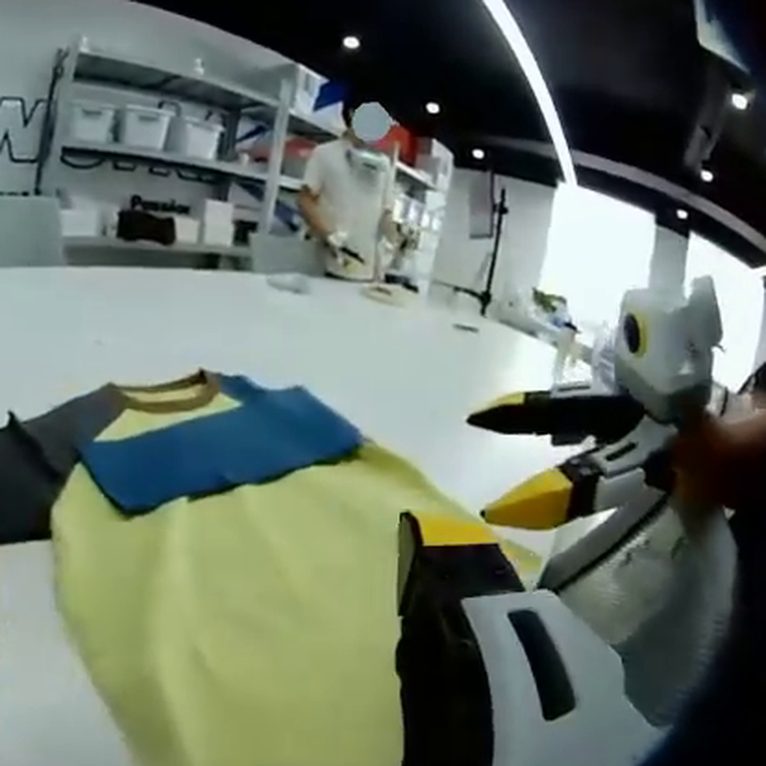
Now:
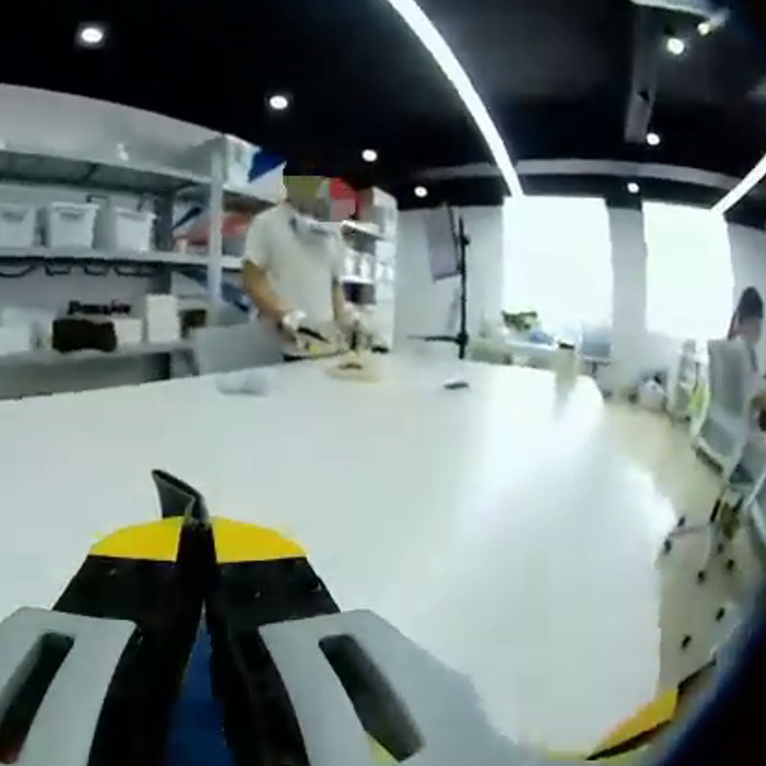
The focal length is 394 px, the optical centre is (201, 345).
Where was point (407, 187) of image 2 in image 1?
[466, 147]
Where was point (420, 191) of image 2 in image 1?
[478, 154]
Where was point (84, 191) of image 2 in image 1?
[157, 97]
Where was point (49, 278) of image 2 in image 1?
[115, 173]
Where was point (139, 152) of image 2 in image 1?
[214, 68]
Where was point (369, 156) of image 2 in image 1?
[432, 108]
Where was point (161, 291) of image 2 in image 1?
[219, 198]
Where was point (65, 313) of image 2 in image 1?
[129, 206]
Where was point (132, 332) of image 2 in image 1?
[189, 230]
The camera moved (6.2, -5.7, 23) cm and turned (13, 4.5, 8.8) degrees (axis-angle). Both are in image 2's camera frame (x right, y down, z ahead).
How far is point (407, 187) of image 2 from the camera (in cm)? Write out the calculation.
Same point in image 1: (466, 147)
Lens distortion: too large to triangulate
Depth ~ 480.1 cm
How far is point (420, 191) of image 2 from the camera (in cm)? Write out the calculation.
Same point in image 1: (478, 154)
Lens distortion: too large to triangulate
Depth ~ 477.6 cm
